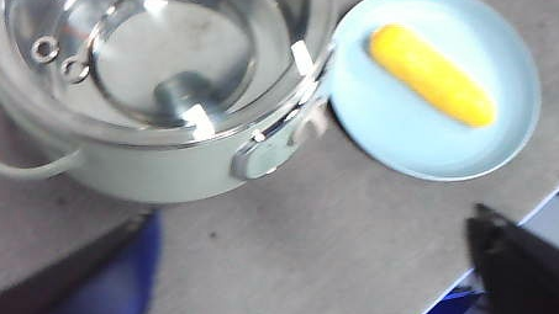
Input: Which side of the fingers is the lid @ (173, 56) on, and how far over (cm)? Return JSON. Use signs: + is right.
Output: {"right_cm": -11.8}
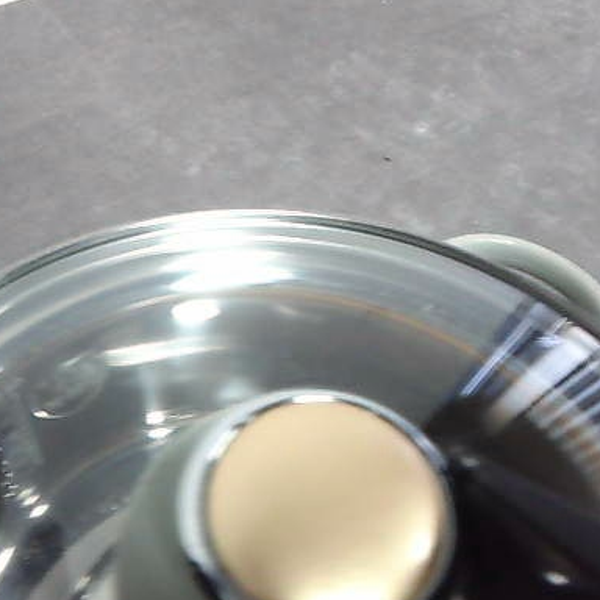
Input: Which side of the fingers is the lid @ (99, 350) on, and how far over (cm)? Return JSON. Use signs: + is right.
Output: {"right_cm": -3.5}
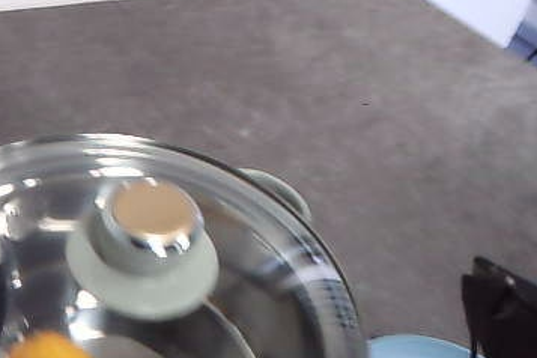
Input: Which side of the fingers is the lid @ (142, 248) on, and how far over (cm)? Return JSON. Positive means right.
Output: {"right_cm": -4.1}
